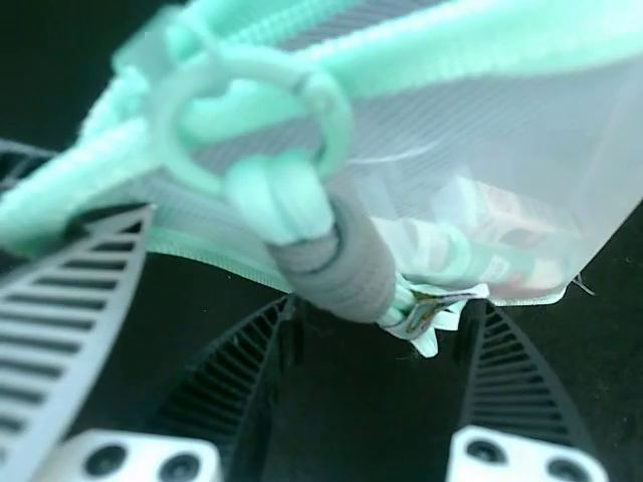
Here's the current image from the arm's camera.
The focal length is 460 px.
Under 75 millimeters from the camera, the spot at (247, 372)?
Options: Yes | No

No

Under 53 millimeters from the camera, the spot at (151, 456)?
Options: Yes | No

No

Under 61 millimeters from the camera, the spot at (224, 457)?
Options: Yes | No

No

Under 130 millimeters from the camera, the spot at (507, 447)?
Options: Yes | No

Yes

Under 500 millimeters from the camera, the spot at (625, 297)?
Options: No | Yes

Yes

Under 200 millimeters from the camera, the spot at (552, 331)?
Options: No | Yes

No

